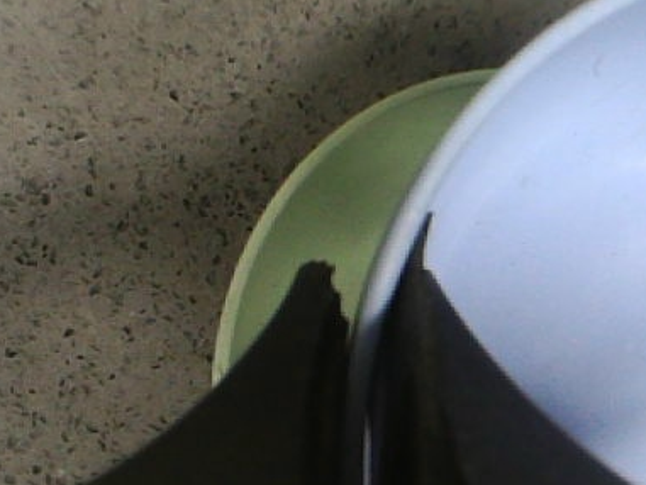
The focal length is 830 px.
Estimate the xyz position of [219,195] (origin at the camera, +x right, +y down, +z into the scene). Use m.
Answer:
(-0.028, -0.013, 0.226)

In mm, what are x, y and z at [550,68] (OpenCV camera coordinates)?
(39, -30, 138)

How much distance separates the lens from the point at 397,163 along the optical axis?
0.189 m

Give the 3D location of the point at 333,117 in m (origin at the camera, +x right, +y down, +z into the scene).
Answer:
(0.003, -0.035, 0.232)

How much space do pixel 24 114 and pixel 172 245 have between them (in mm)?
51

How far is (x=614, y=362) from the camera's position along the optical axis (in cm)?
16.8

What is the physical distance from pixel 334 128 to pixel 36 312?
90 millimetres

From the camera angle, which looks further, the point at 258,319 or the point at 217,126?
the point at 217,126

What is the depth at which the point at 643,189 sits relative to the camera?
6.32 inches

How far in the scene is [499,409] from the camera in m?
0.084

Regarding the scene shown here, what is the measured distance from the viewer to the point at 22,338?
0.708 ft

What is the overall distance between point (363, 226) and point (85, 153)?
0.079 m

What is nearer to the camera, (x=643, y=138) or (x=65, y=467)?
(x=643, y=138)

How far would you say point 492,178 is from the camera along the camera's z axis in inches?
5.89

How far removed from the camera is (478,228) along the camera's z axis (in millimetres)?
153

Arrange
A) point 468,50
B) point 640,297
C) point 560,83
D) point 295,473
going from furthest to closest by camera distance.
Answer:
point 468,50 → point 640,297 → point 560,83 → point 295,473

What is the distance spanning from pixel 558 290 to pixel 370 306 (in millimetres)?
63

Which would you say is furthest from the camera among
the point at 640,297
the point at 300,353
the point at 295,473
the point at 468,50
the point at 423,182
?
the point at 468,50

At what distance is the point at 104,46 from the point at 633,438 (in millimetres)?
161

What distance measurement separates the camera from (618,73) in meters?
0.144

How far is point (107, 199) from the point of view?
0.221 metres
